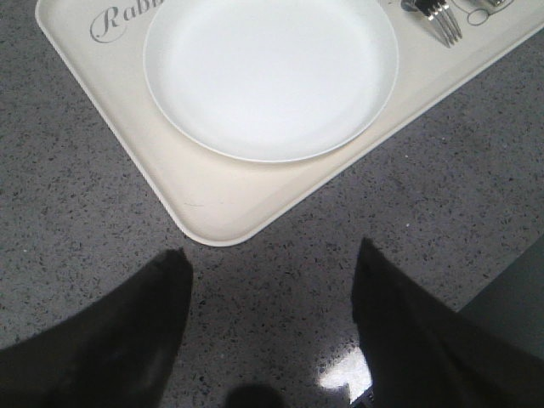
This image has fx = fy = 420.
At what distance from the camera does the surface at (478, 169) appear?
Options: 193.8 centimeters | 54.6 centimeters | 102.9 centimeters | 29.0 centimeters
29.0 centimeters
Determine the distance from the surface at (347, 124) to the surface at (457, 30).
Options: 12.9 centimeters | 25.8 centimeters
12.9 centimeters
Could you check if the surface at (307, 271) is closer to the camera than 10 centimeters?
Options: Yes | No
No
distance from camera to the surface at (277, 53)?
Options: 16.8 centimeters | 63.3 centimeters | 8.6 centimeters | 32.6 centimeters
32.6 centimeters
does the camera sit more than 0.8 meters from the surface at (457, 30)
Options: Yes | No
No
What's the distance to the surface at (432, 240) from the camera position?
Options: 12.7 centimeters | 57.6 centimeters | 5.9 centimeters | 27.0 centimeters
27.0 centimeters
